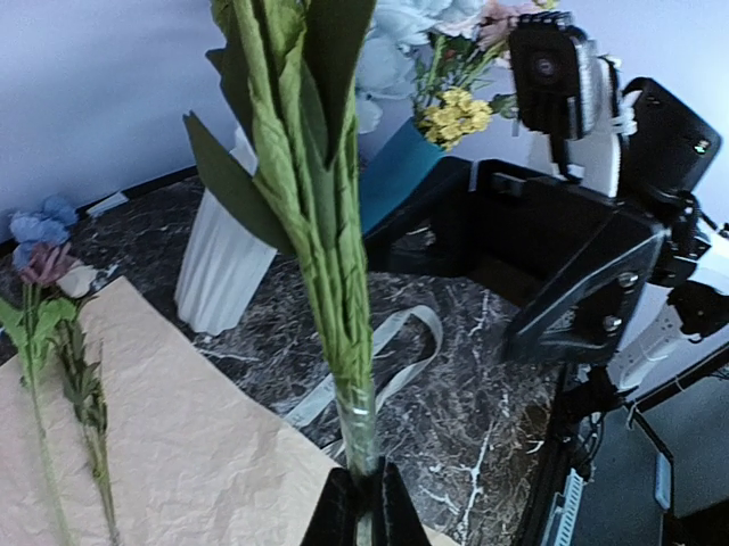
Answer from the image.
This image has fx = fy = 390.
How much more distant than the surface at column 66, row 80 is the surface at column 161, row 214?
0.193 metres
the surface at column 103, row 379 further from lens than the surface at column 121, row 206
no
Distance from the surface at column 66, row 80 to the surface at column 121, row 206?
0.194 metres
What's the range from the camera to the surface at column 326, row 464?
0.380 metres
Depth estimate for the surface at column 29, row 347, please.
0.266 metres
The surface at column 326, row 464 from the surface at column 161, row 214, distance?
0.374 metres
